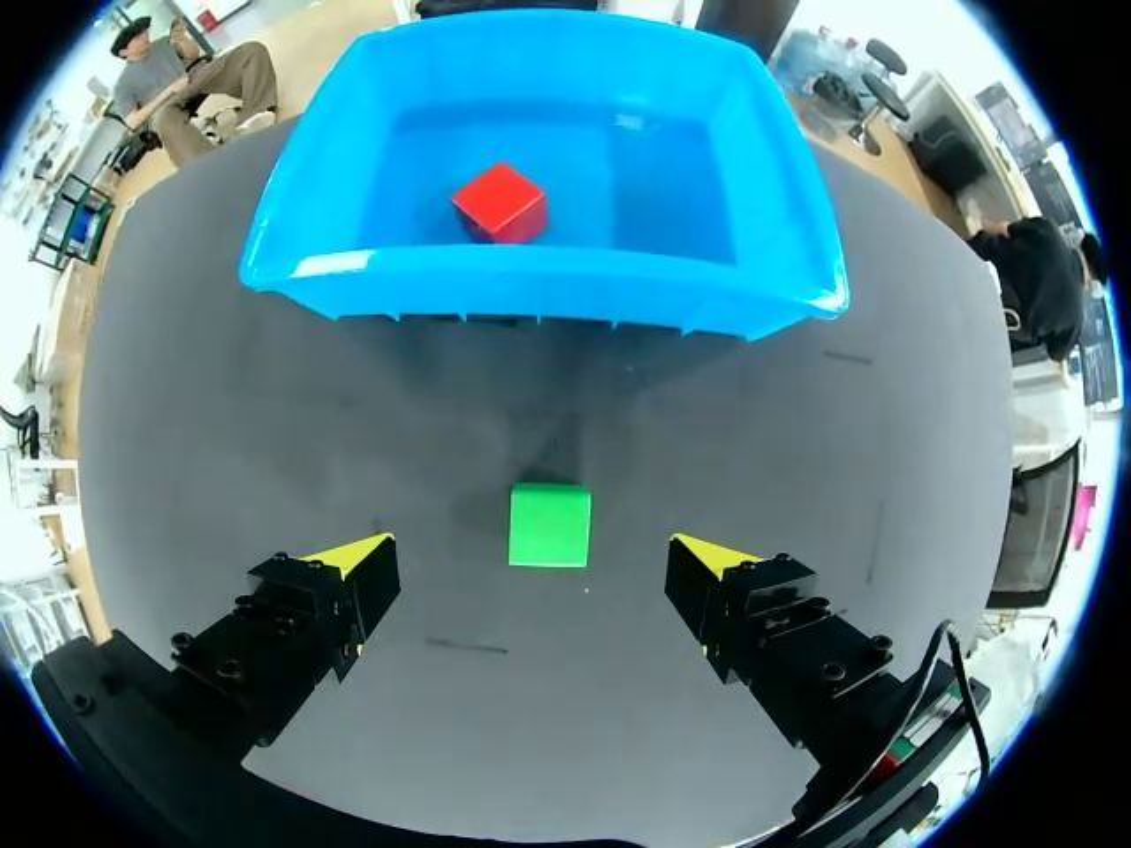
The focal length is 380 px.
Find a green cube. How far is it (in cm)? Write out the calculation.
Pixel: (548, 511)
Opposite edges: (511, 523), (589, 527)
Apparent size = √((589 − 511)² + (527 − 523)²) = 78 px
True size ≈ 2.9 cm
Depth = focal length × true size / apparent size = 380 × 2.9 / 78 = 14.1 cm
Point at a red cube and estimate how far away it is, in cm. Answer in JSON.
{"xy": [500, 204], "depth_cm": 13.9}
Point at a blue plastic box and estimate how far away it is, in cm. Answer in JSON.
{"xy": [658, 133], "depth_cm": 17.3}
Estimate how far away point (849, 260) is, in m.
0.17
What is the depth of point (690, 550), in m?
0.09
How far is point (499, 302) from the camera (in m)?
0.15
